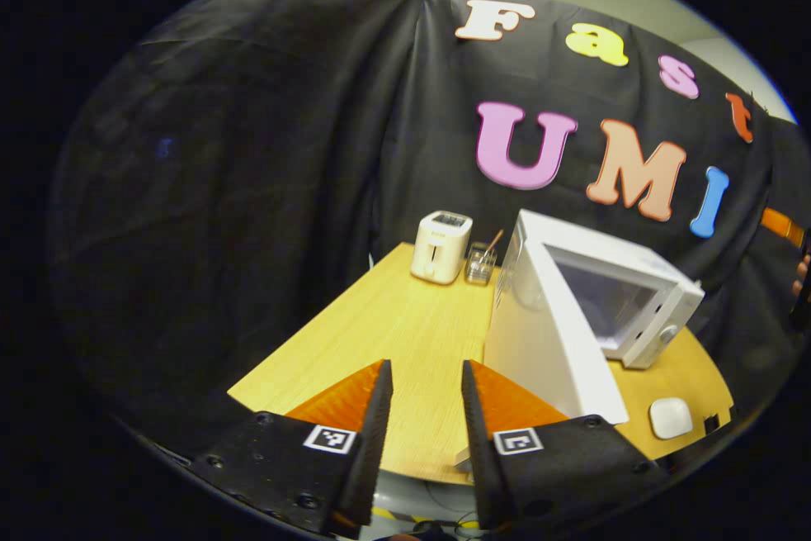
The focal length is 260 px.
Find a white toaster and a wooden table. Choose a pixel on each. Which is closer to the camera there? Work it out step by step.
White toaster: at (440, 248), depth: about 64.0 cm
Wooden table: at (399, 334), depth: about 47.1 cm
Depths: 47.1 < 64.0
Closer: wooden table
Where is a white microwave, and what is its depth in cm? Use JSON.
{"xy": [651, 310], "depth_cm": 37.6}
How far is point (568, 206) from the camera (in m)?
0.750
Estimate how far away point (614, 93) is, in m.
0.564
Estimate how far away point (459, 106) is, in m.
0.751
